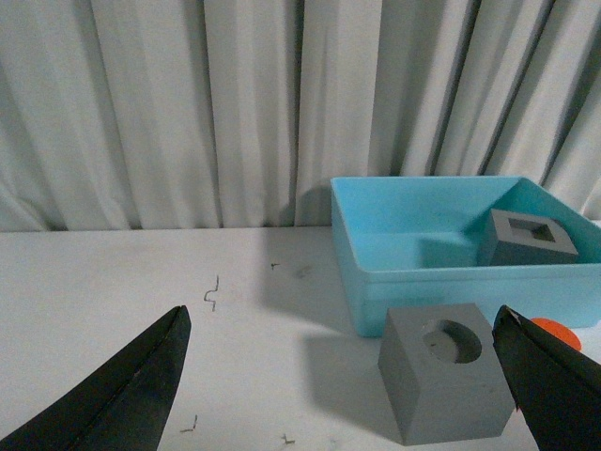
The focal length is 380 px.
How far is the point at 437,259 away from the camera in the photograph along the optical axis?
569 millimetres

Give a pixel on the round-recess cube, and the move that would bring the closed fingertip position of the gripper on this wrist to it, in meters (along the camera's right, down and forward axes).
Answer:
[447, 386], offset (0.102, 0.096, 0.180)

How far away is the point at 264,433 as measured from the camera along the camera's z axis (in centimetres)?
33.4

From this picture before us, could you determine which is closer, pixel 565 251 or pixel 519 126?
pixel 565 251

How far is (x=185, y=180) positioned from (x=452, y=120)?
0.416 m

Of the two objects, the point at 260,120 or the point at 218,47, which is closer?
the point at 218,47

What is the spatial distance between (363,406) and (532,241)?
0.971 ft

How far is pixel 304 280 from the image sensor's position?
0.521 metres

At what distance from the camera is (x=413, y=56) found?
20.11 inches

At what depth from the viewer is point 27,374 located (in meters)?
0.387

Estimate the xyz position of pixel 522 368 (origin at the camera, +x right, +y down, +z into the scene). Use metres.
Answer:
(0.053, 0.033, 0.088)

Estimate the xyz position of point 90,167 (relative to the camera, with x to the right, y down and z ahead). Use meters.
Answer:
(-0.307, -0.093, 0.545)

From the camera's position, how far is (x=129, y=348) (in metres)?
0.080

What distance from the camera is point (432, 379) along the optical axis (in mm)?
288

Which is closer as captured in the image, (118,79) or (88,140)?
(118,79)

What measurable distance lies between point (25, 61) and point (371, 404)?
22.28 inches

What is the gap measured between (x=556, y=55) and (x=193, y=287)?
581 mm

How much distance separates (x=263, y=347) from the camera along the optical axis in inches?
16.51
